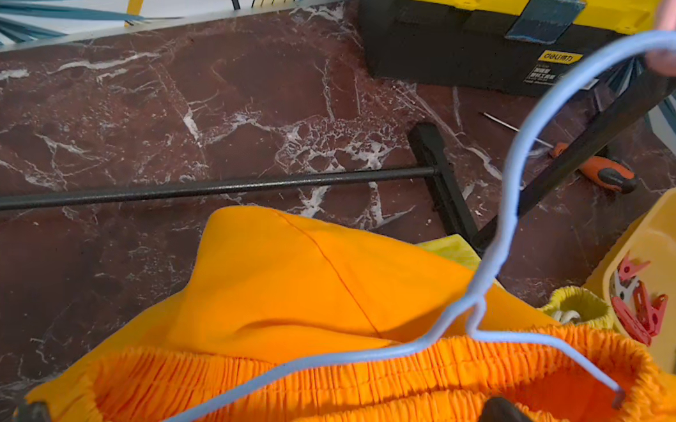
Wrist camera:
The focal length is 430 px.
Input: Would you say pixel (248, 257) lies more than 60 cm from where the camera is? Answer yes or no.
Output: no
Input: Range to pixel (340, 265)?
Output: around 27 cm
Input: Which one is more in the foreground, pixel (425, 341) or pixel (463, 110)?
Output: pixel (425, 341)
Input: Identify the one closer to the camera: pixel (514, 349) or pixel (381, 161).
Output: pixel (514, 349)
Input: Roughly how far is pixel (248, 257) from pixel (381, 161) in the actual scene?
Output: around 31 cm
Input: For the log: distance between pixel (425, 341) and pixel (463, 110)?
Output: around 43 cm
